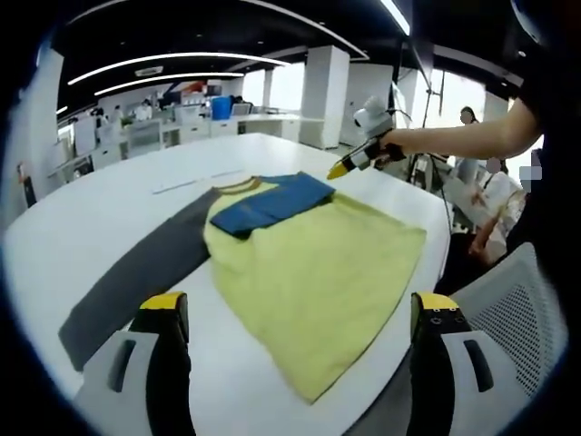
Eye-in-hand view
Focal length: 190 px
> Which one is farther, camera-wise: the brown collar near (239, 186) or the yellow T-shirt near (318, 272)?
the brown collar
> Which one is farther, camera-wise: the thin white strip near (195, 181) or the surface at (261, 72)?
the surface at (261, 72)
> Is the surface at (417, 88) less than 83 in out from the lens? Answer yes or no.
no
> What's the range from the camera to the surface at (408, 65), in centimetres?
314.8 cm
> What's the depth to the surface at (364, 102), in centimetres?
433.1 cm
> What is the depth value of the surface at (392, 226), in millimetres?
366 mm
